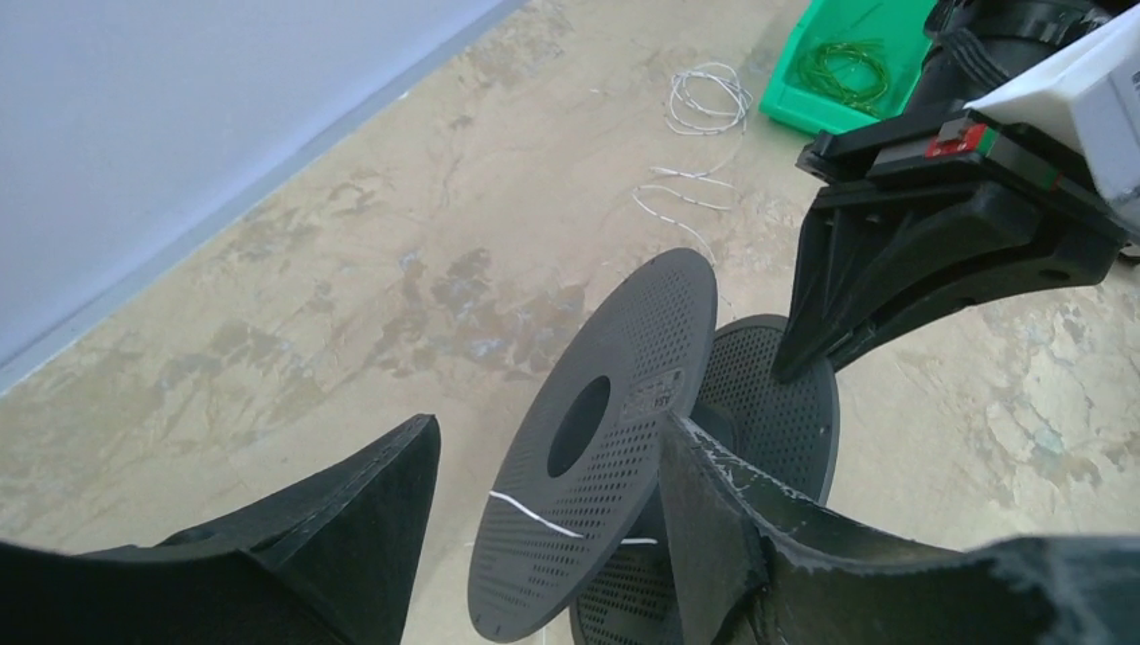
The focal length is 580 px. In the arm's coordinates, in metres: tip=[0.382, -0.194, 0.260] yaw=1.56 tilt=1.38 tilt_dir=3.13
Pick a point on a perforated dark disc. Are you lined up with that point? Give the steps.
Perforated dark disc: at (580, 464)
Where the gripper would land, going straight down: (553, 512)
Gap right in the picture ≈ 0.010 m
Gap up in the picture ≈ 0.018 m
Picture right, in the arm's axes = (cos(yaw), sin(yaw)) = (cos(1.56), sin(1.56)) = (0.011, 1.000)
Picture up, in the arm's axes = (-sin(yaw), cos(yaw)) = (-1.000, 0.011)
Move = gap right × picture right + gap up × picture up = 0.010 × (0.011, 1.000) + 0.018 × (-1.000, 0.011) = (-0.018, 0.010) m
Goal = tip + move = (0.382, -0.194) + (-0.018, 0.010) = (0.364, -0.184) m
Distance to move = √((-0.018)² + 0.010²) = 0.021 m
Lined up (within 0.02 m)? 0.021 ≥ 0.02, so no
